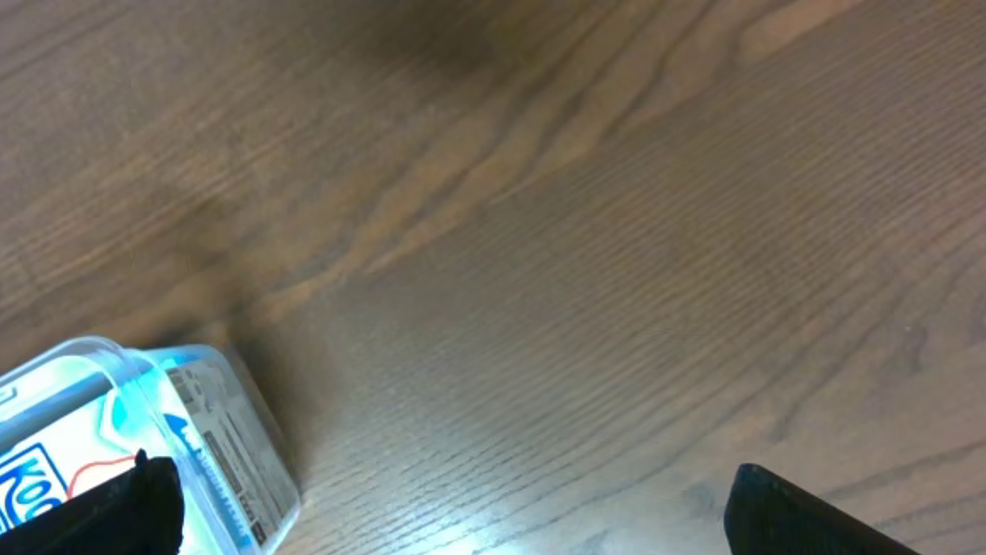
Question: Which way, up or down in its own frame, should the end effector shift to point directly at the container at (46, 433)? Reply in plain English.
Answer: To aim directly at the container at (46, 433), the end effector must shift, in its own frame, down.

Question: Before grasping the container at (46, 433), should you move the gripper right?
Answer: No

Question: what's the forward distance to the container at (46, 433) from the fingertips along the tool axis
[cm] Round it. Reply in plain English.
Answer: The approach-axis offset between the TCP and the container at (46, 433) is 15 cm.

